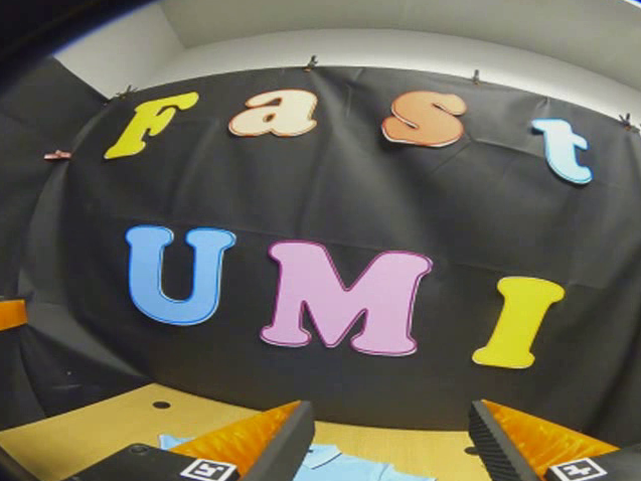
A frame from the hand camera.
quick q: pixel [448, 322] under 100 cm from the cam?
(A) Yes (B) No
(A)
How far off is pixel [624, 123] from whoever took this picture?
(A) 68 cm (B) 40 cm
(A)
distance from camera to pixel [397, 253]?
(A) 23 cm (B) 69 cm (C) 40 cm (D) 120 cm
(B)
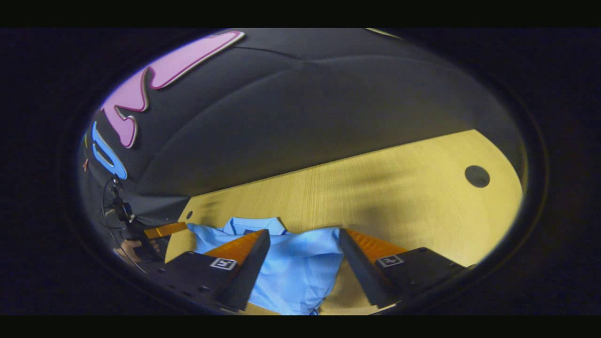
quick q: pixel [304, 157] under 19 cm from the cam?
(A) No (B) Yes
(A)
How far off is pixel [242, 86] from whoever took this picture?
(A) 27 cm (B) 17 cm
(B)
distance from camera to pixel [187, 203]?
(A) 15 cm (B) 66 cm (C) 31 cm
(B)
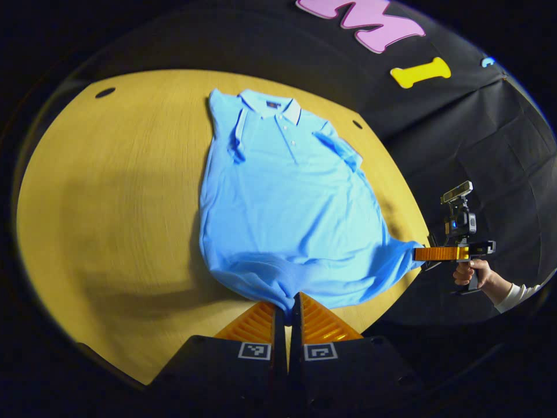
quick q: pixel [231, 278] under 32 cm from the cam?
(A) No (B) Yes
(B)
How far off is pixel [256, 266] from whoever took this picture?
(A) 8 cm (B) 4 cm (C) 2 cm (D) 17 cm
(D)
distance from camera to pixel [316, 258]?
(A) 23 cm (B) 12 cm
(A)
